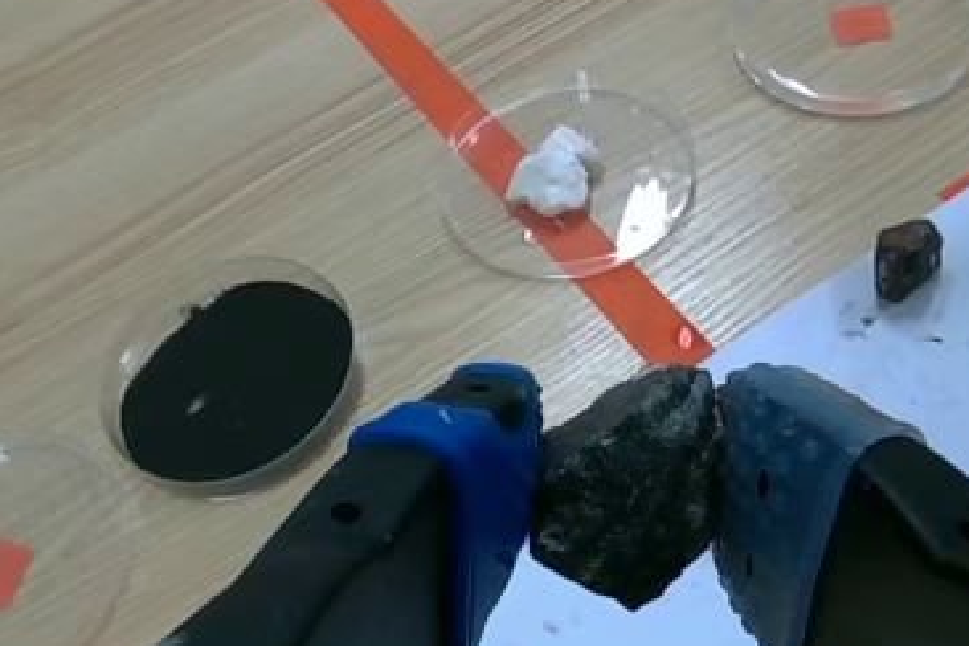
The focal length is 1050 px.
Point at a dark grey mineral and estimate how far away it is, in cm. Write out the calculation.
Location: (626, 509)
Edges: (544, 475), (715, 494)
Size in pixels = √((715 - 544)² + (494 - 475)²) = 172 px
Physical size ≈ 2.3 cm
Depth = focal length · physical size / size in pixels = 1050 · 2.3 / 172 = 14.0 cm
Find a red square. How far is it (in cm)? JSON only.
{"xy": [3, 562], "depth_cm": 32.6}
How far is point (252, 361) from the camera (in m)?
0.349
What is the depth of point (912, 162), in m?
0.352
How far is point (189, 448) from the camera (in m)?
0.335
